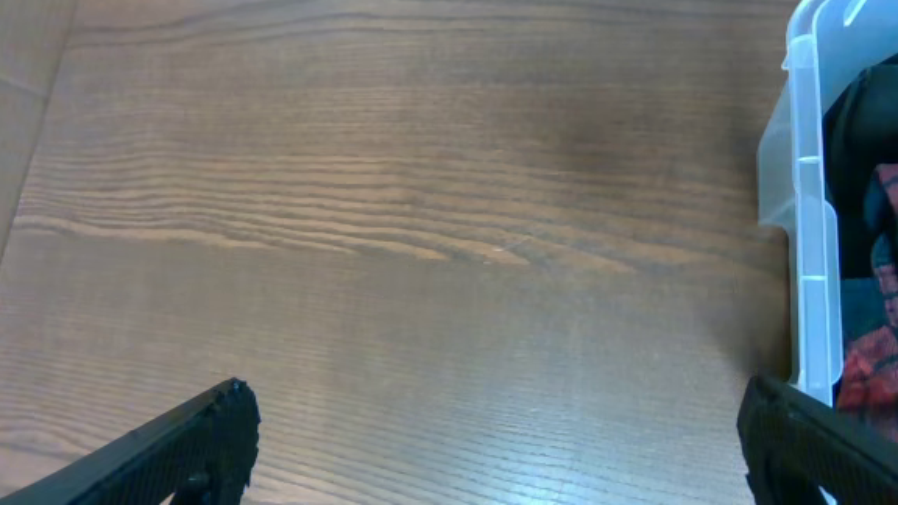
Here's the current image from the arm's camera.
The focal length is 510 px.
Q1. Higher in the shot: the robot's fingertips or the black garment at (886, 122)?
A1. the black garment at (886, 122)

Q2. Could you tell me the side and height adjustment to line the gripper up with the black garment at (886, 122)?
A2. 20.0 centimetres to the right, then 0.8 centimetres up

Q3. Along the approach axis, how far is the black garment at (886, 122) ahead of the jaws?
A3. 17.8 centimetres

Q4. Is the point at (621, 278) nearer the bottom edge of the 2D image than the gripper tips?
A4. no

